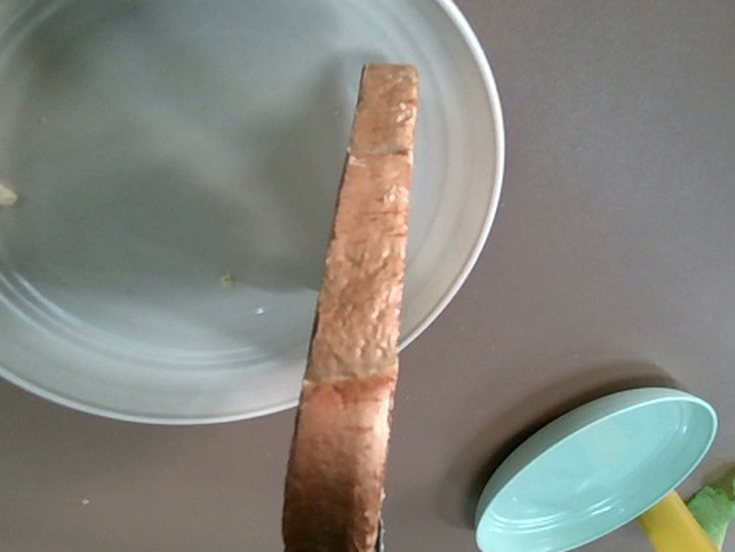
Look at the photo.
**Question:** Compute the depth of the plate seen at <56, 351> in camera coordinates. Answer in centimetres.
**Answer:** 22.4

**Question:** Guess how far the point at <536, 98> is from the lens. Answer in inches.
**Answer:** 9.8

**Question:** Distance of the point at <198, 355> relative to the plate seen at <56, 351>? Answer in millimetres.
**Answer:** 55

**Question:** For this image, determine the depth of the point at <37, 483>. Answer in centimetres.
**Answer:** 29.3

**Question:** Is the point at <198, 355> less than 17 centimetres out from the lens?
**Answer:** no

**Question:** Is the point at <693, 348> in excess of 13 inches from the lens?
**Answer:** yes

